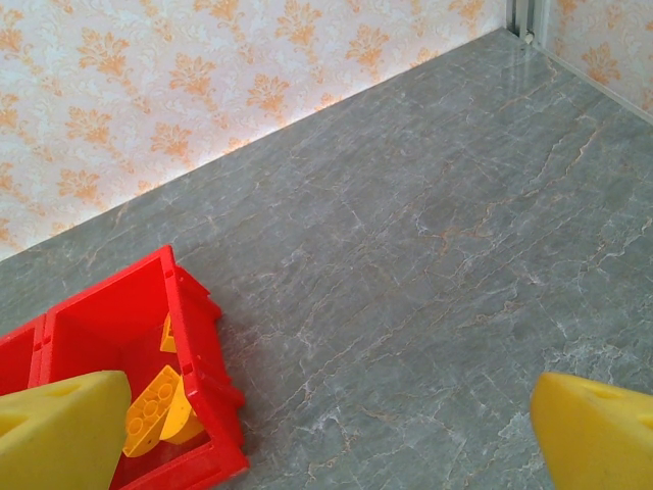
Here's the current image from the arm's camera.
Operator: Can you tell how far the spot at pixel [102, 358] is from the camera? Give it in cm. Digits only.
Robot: 34.9
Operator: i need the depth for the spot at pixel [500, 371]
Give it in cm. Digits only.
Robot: 27.3
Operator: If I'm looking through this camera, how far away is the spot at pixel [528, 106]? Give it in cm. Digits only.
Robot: 41.2
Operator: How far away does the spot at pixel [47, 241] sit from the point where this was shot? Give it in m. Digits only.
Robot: 0.550
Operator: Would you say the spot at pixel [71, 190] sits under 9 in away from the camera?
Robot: No.
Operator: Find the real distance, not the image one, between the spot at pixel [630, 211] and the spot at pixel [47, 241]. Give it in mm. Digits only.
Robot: 674
